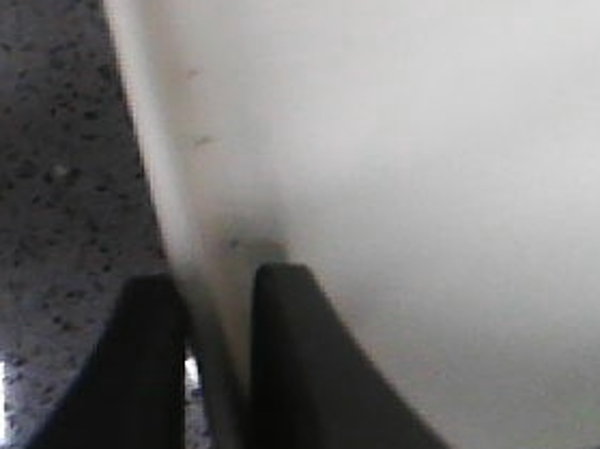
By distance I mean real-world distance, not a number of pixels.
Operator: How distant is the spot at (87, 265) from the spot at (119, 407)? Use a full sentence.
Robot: The 3D distance between the spot at (119, 407) and the spot at (87, 265) comes to 11.4 cm.
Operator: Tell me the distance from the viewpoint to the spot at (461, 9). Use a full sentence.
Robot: From the lens, the spot at (461, 9) is about 13.7 cm away.
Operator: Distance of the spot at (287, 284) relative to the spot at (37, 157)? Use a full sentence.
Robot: The spot at (37, 157) and the spot at (287, 284) sit about 9.8 cm from each other.
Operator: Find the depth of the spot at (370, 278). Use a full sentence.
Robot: The spot at (370, 278) sits 13.8 cm from the camera.
